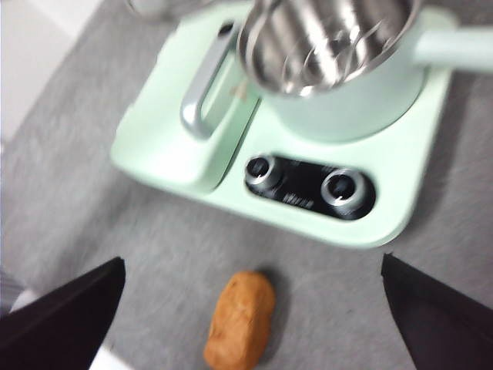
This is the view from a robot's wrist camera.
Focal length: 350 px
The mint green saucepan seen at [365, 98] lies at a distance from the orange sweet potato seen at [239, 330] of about twenty-three centimetres.
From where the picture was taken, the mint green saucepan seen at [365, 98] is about twenty-seven centimetres away.
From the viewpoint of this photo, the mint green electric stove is twenty-nine centimetres away.
